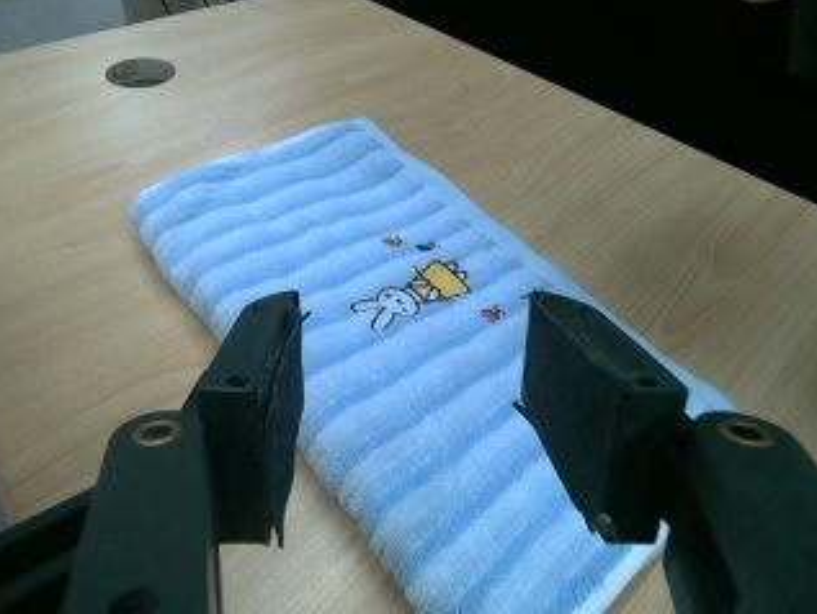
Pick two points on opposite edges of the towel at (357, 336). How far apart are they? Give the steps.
Physical size ≈ 25.9 cm
Opposite edges: (161, 183), (649, 563)
Apparent size = sqrt((649 - 161)^2 + (563 - 183)^2) = 619 px
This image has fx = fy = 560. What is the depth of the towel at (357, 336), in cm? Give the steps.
Distance = focal length * physical size / apparent size = 560 * 25.9 / 619 = 23.4 cm
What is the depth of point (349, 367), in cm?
21.6
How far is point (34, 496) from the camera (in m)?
0.192
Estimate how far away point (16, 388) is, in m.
0.221
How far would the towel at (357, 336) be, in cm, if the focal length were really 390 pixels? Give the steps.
Distance = focal length * physical size / apparent size = 390 * 25.9 / 619 = 16.3 cm
